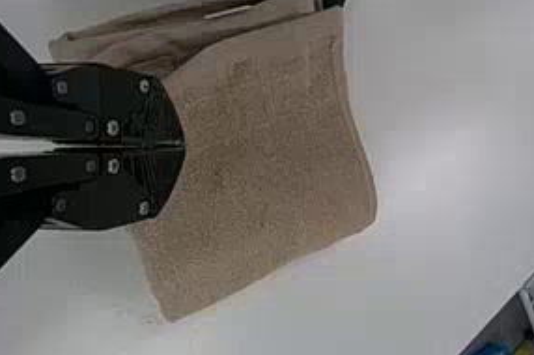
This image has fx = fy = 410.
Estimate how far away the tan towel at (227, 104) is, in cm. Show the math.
Physical span: about 17.7 cm
Edges: (190, 17), (292, 258)
Apparent span = sqrt((292 - 190)^2 + (258 - 17)^2) = 262 px
Distance from the camera = focal length * physical span / apparent span = 410 * 17.7 / 262 = 27.7 cm
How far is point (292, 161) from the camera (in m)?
0.29
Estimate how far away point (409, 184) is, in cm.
40.1
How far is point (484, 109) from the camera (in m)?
0.43
